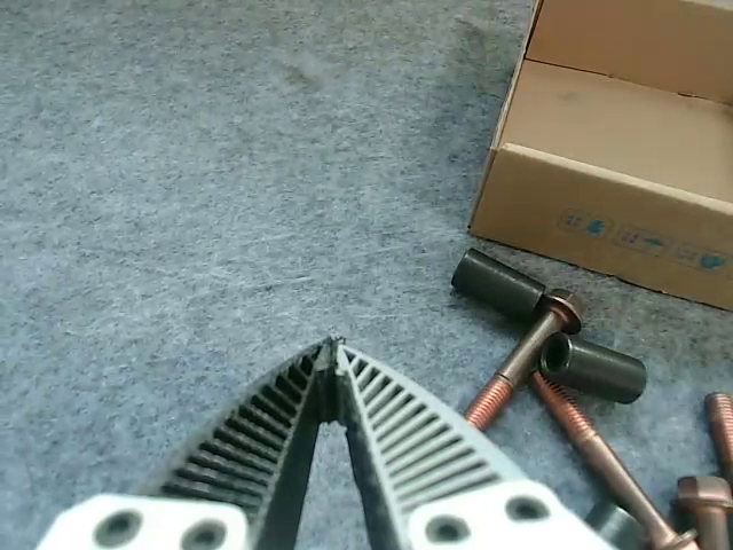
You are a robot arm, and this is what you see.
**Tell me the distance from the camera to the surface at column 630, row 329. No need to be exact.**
21 cm

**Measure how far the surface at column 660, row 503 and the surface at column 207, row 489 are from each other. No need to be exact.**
16 cm

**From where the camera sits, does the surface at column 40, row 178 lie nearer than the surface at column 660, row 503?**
no

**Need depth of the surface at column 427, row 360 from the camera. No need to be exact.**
20 cm

